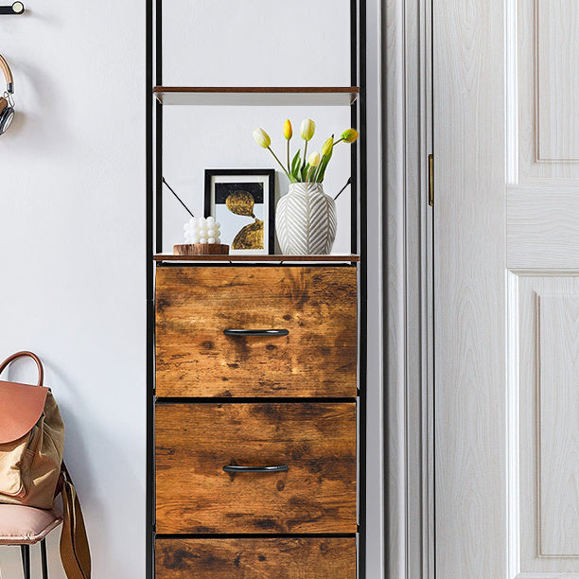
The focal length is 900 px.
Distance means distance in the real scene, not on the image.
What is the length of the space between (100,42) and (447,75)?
2.66 feet

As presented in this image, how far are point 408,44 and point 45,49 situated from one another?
843 mm

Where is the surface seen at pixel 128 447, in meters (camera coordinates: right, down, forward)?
(-0.38, 0.37, 2.08)

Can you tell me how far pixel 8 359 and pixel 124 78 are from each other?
70 centimetres

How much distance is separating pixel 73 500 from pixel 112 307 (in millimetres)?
451

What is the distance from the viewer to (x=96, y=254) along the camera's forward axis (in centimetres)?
210

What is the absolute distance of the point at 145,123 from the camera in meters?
1.97

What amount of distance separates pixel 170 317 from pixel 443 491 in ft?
2.56

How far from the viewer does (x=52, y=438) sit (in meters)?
1.95

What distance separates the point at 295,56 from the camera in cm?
212

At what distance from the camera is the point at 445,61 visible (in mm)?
2112

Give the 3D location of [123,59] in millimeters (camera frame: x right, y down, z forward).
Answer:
(-389, -538, 2114)

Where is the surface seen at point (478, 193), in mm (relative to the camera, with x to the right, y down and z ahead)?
(436, -221, 2102)

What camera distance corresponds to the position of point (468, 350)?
2.08 metres

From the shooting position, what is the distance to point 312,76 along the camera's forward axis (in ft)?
6.96

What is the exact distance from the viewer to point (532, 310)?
2.08 meters

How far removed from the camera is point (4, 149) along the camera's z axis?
2.10 metres

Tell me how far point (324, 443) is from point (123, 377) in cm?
57
